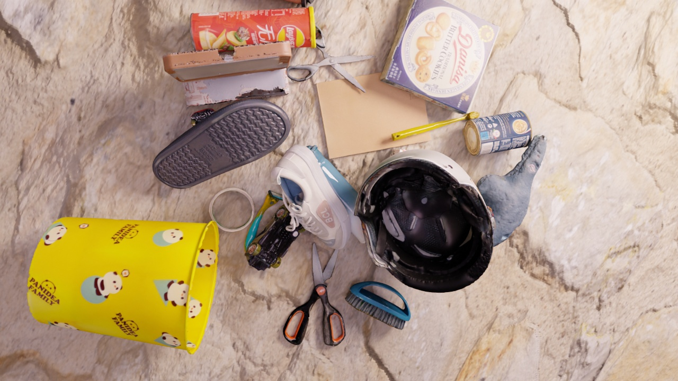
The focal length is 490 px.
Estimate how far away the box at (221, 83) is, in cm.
78.7
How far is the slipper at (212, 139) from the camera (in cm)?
85.8
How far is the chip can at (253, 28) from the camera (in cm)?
86.2
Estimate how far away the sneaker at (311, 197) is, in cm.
88.6
